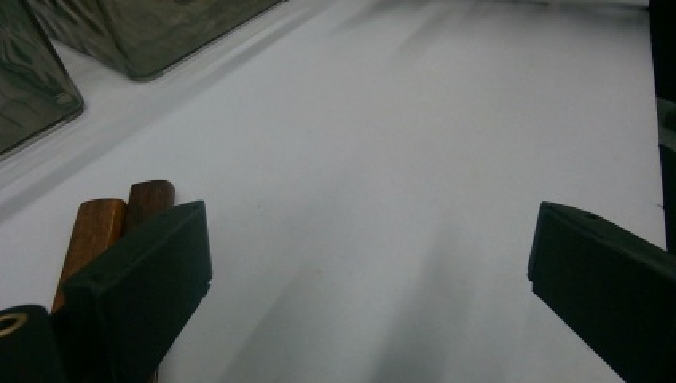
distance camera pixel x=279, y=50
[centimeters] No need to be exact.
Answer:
Maybe 22 centimeters.
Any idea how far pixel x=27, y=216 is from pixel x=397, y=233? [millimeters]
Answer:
Roughly 149 millimeters.
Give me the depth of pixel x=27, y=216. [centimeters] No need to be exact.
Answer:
I'd say 14 centimeters.
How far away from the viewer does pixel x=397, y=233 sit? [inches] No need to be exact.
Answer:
Depth: 6 inches.
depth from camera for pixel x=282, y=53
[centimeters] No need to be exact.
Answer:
Close to 22 centimeters.
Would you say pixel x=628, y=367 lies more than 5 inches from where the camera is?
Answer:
Nope
